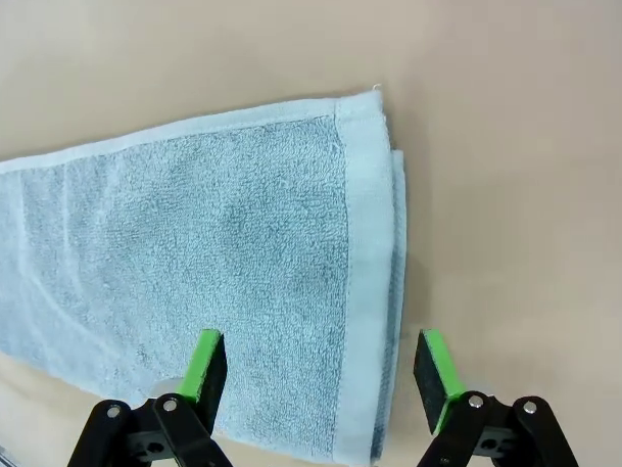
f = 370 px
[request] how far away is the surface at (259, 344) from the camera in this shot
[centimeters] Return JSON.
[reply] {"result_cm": 17.6}
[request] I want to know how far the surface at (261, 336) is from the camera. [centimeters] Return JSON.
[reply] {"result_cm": 17.5}
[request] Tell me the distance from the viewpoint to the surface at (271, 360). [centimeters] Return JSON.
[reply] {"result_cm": 17.7}
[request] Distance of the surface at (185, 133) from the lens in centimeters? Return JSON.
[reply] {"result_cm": 15.8}
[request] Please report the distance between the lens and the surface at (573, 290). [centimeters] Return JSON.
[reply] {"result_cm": 13.4}
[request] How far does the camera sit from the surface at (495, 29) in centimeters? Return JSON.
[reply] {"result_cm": 11.7}
